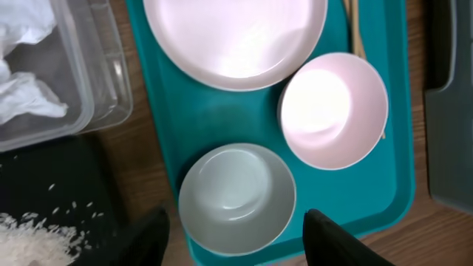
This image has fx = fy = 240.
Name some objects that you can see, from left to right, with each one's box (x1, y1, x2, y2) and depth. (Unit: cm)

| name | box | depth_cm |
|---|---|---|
| clear plastic container | [0, 0, 132, 151] | 15.2 |
| white tissue | [0, 0, 67, 125] | 20.7 |
| white rice | [0, 214, 84, 266] | 25.4 |
| teal tray | [126, 0, 415, 266] | 26.9 |
| white plate | [144, 0, 328, 91] | 26.1 |
| white plate | [179, 143, 296, 256] | 28.8 |
| pink bowl | [279, 53, 388, 170] | 28.4 |
| wooden chopsticks | [344, 0, 386, 139] | 28.3 |

